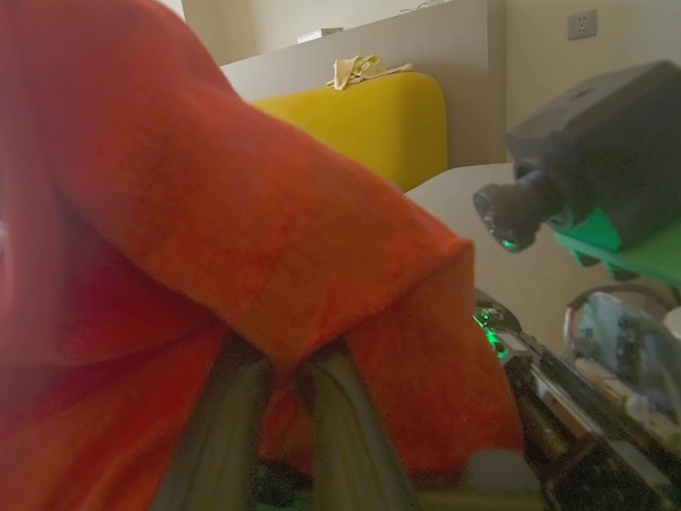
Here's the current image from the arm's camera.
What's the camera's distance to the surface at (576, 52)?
About 1.567 metres.
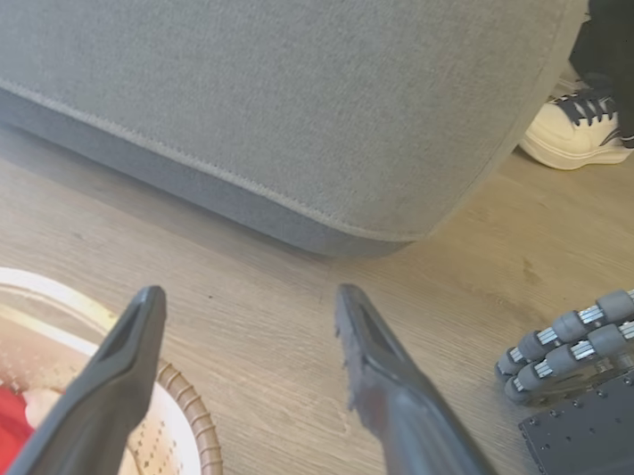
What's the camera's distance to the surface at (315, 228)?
About 0.388 metres.
